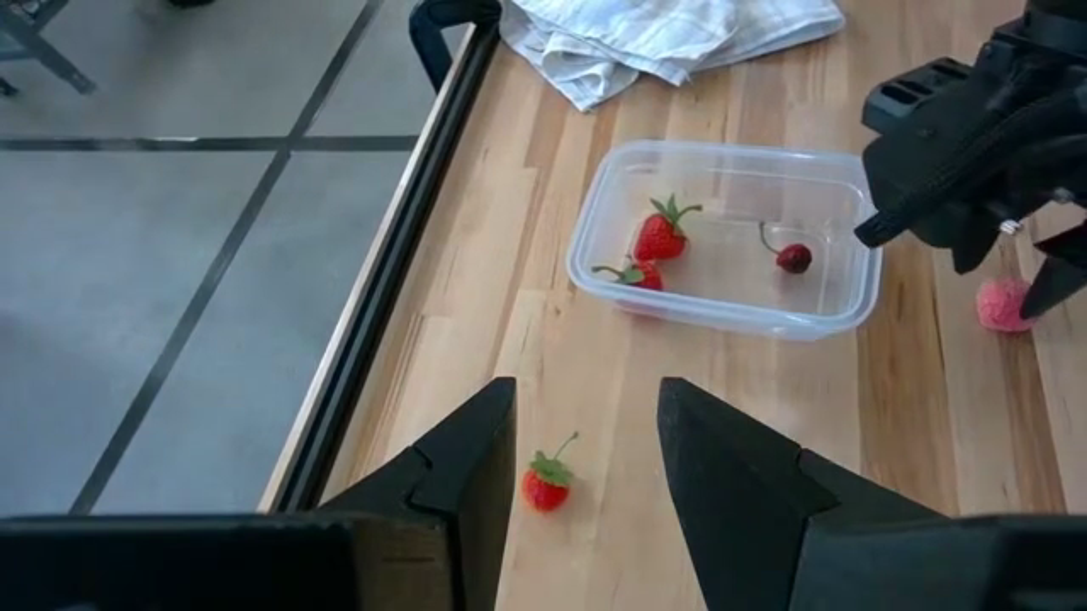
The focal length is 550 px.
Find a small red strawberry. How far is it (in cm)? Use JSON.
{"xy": [546, 484], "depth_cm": 31.5}
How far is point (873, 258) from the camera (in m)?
0.332
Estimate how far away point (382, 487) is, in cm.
6.3
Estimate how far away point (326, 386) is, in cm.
38.1
